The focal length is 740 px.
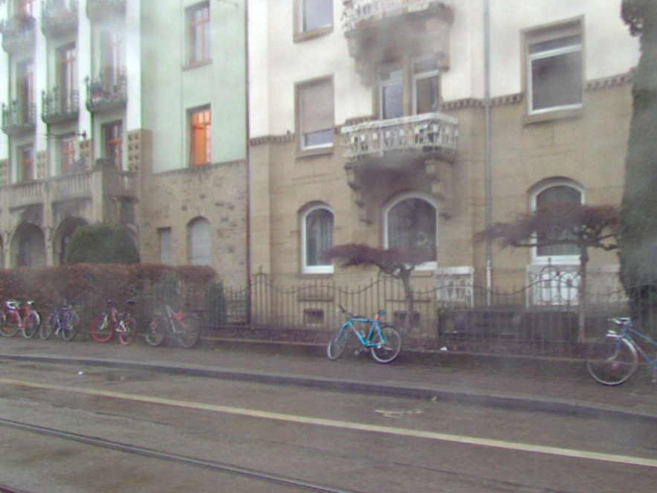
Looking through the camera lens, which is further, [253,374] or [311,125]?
[311,125]

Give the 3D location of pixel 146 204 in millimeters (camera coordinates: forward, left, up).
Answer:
(26457, 6464, 1437)

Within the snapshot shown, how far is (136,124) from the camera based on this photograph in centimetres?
2659

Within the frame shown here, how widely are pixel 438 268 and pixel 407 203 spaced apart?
88.9 inches

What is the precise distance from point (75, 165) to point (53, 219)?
189 inches

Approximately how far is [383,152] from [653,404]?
418 inches

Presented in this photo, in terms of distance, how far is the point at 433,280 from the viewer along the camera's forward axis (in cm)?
1887

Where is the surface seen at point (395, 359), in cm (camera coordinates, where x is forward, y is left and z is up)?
(1273, -117, -189)

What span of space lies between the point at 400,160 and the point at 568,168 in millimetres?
3979

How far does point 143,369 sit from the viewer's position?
13.5 metres

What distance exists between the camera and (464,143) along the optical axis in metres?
18.5

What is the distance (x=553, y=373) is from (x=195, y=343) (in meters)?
8.04

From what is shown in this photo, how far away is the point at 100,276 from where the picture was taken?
1909 centimetres

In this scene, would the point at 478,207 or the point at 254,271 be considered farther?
the point at 254,271

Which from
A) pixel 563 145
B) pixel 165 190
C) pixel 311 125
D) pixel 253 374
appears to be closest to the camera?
pixel 253 374

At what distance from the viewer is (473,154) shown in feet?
60.6

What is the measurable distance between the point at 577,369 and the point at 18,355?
12.5 m

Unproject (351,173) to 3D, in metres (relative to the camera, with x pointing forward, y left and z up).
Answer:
(19.65, -0.63, 1.87)

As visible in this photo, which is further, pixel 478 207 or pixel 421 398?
pixel 478 207

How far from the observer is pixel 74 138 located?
29.6m

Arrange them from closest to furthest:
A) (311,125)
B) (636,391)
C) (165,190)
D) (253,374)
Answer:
(636,391) → (253,374) → (311,125) → (165,190)

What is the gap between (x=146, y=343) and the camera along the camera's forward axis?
17.0 m

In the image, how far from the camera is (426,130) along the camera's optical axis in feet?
59.2
